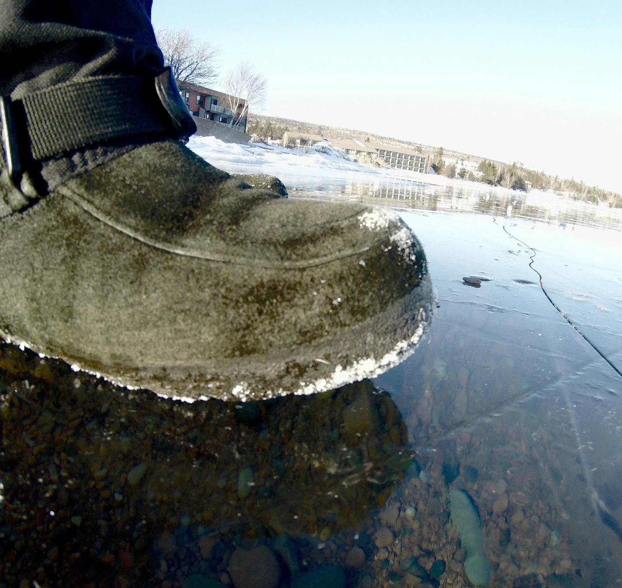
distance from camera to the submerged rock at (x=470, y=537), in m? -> 0.682 m
